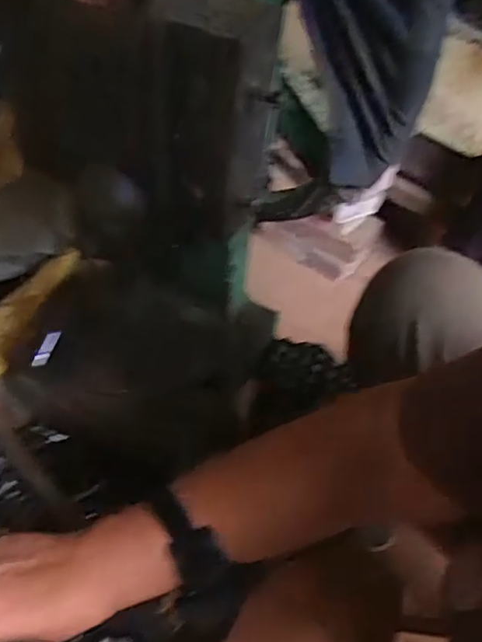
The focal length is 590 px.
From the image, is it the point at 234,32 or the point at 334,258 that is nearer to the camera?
the point at 234,32

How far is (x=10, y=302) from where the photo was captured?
681 mm

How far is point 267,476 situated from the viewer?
0.403 metres

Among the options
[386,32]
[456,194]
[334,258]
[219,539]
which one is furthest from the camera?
[334,258]

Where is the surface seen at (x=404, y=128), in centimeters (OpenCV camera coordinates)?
(13.1, -15.4, 49.5)

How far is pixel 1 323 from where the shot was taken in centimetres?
66.9

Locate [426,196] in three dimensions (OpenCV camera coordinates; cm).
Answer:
(35.9, -24.0, 119.3)

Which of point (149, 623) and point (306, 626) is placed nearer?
point (149, 623)

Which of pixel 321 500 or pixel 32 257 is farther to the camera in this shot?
pixel 32 257

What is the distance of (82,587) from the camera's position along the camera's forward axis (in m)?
0.371

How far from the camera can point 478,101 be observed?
3.076 ft

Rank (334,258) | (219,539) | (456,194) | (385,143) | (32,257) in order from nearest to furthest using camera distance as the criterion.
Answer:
(219,539) → (385,143) → (32,257) → (456,194) → (334,258)

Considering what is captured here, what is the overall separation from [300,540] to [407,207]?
0.931 metres

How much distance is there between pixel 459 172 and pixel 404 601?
756mm

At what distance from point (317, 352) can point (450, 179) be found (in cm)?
65.2

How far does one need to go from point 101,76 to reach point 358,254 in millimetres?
977

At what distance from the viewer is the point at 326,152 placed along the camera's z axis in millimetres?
524

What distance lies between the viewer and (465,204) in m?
1.159

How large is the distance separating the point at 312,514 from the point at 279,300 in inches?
37.85

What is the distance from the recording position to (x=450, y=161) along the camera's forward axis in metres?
1.118

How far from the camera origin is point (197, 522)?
400 mm

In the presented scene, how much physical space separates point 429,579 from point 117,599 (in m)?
0.588

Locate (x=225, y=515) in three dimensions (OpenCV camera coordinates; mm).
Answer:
(-11, 137, 402)
